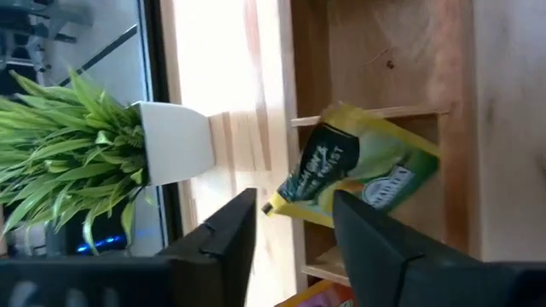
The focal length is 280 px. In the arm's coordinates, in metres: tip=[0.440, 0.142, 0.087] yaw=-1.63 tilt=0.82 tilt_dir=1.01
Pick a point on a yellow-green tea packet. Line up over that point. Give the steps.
Yellow-green tea packet: at (358, 174)
Where the gripper would land: (321, 200)
Gap right in the image ≈ 0.010 m
Gap up in the image ≈ 0.011 m
Image right, in the arm's axes = (cos(yaw), sin(yaw)) = (cos(-1.63), sin(-1.63)) = (-0.059, -0.998)
Image up, in the arm's axes = (-sin(yaw), cos(yaw)) = (0.998, -0.059)
Move = gap right * image right + gap up * image up = 0.010 * (-0.059, -0.998) + 0.011 * (0.998, -0.059) = (0.010, -0.011) m
Goal = tip + move = (0.440, 0.142) + (0.010, -0.011) = (0.450, 0.131) m
Distance to move = sqrt(0.010^2 + (-0.011)^2) = 0.015 m
Lined up before the move (within 0.02 m)? 0.015 < 0.02, so yes
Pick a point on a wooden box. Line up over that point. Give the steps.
Wooden box: at (385, 76)
Where the gripper would land: (321, 200)
Gap right in the image ≈ 0.009 m
Gap up in the image ≈ 0.063 m
Image right, in the arm's axes = (cos(yaw), sin(yaw)) = (cos(-1.63), sin(-1.63)) = (-0.059, -0.998)
Image up, in the arm's axes = (-sin(yaw), cos(yaw)) = (0.998, -0.059)
Move = gap right * image right + gap up * image up = 0.009 * (-0.059, -0.998) + 0.063 * (0.998, -0.059) = (0.062, -0.013) m
Goal = tip + move = (0.440, 0.142) + (0.062, -0.013) = (0.502, 0.129) m
Distance to move = sqrt(0.062^2 + (-0.013)^2) = 0.063 m
Lined up before the move (within 0.02 m)? 0.063 >= 0.02, so no
